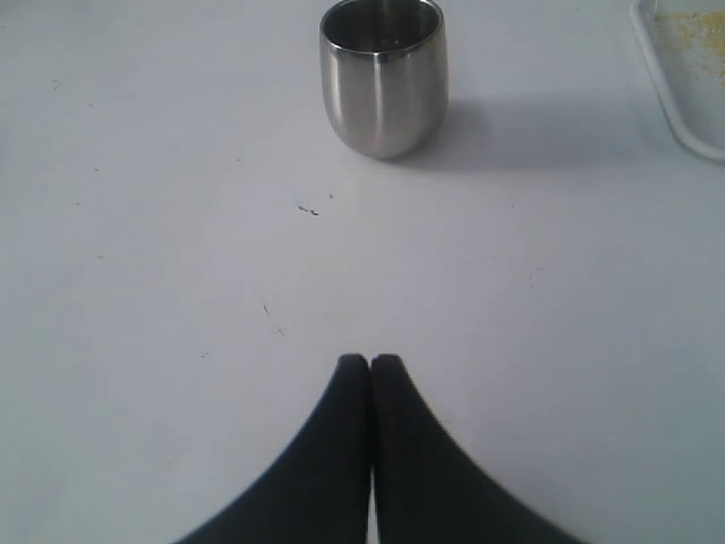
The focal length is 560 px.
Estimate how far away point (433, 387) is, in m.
0.238
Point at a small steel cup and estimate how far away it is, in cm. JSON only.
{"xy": [383, 59], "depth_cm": 28.4}
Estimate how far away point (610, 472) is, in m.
0.208
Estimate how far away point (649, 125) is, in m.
0.346
